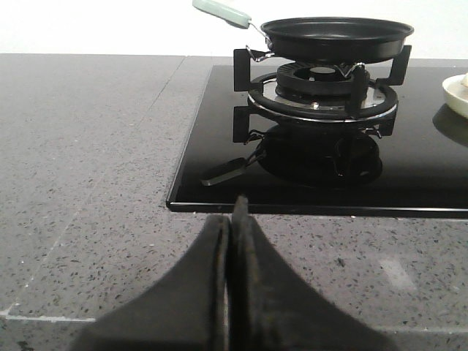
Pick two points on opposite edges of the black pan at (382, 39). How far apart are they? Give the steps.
Actual size ≈ 13.5 cm
Edges: (270, 40), (404, 40)
Apparent size = 404 - 270 = 134 px
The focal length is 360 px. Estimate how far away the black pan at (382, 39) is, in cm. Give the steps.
Distance = focal length × actual size / apparent size = 360 × 13.5 / 134 = 36.3 cm
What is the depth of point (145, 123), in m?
0.39
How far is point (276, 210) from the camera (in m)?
0.25
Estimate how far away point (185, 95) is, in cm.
47.8
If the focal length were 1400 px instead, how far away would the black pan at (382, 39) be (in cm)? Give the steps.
Distance = focal length × actual size / apparent size = 1400 × 13.5 / 134 = 141.0 cm
